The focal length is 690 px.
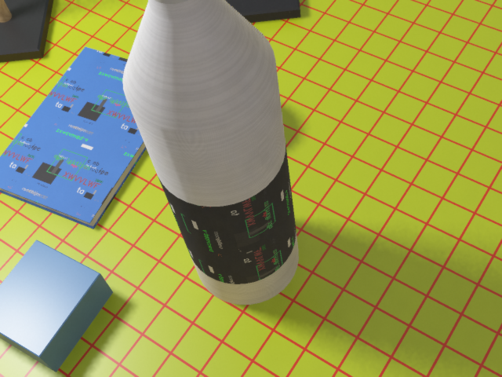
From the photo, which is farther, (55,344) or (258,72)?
(55,344)

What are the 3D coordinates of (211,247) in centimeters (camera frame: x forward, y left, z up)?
(48.0, 2.8, -4.1)

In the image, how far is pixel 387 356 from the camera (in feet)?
1.718

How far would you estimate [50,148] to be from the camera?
0.657 m

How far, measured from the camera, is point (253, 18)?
2.386 feet

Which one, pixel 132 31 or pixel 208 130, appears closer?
pixel 208 130

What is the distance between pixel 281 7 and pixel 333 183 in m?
0.219

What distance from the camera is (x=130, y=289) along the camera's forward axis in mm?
579

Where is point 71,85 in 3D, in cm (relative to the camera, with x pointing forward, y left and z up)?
(69.9, 18.3, 10.5)

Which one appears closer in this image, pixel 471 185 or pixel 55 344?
pixel 55 344

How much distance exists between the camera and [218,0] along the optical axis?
0.349 m

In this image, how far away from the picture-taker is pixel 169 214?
61.5 centimetres

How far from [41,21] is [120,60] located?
114 mm

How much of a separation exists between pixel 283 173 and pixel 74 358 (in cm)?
24.1

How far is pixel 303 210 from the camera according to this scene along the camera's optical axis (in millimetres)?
602

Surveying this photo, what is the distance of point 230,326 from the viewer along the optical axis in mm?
551

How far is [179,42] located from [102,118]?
1.134 feet
